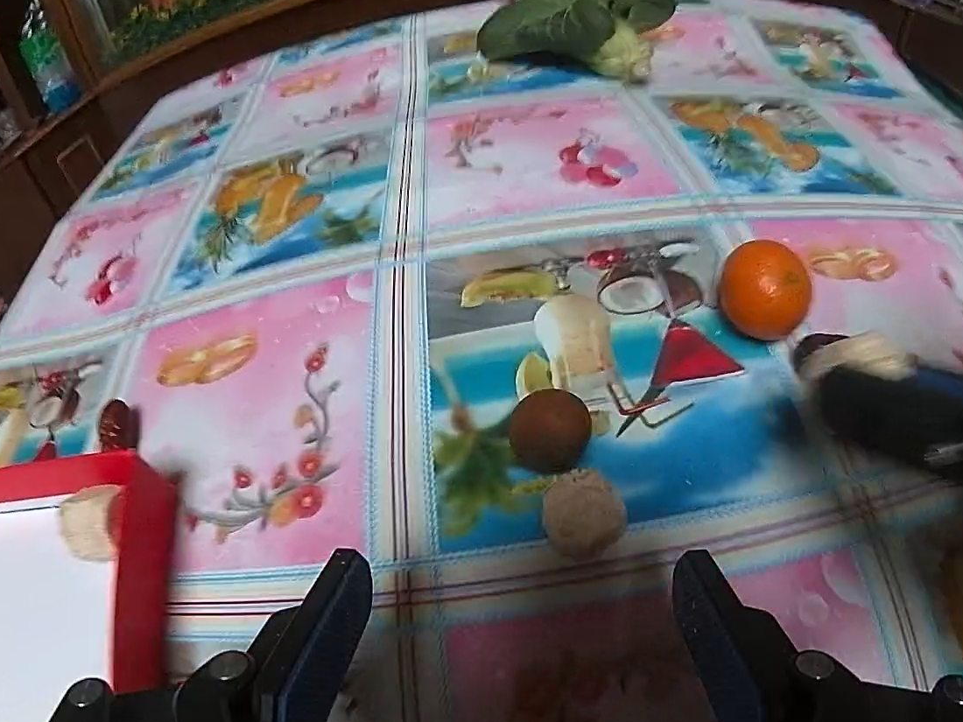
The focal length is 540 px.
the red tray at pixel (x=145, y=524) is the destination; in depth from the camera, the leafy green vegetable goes closer
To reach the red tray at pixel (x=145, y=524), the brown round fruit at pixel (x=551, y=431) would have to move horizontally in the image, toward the left.
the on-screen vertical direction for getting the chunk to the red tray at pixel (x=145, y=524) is down
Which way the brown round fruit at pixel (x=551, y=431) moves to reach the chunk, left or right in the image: right.
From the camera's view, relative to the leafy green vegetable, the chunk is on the right.
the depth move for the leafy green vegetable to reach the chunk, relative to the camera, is closer
